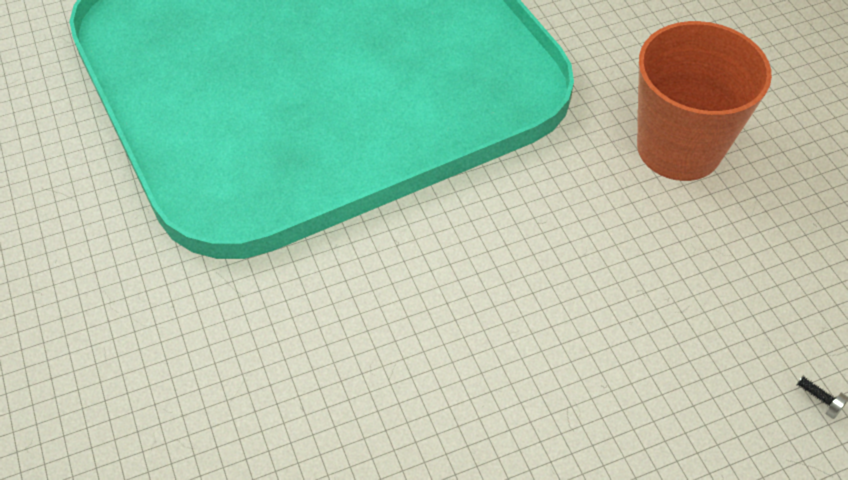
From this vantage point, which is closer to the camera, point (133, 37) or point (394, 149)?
point (394, 149)

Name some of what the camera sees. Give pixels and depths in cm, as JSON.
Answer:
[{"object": "bolt", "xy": [824, 397], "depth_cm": 57.2}]

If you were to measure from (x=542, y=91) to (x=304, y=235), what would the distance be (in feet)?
0.664

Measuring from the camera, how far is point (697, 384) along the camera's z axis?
0.588m

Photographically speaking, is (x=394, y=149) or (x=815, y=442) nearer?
(x=815, y=442)

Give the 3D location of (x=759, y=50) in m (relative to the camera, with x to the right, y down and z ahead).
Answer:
(0.210, -0.118, 0.637)

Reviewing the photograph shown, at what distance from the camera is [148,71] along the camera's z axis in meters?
0.730

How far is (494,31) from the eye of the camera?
2.475 ft

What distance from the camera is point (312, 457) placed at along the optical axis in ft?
1.842

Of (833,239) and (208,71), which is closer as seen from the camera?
(833,239)

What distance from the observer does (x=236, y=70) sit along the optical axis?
2.397ft

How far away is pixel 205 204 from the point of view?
66.0 cm

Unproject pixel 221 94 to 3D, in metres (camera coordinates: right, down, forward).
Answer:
(-0.142, -0.102, 0.717)

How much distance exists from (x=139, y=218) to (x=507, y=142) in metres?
0.245

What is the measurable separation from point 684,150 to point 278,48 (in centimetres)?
30.0

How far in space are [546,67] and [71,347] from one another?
37.4cm

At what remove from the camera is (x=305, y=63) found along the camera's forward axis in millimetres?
735

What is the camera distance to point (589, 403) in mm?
581
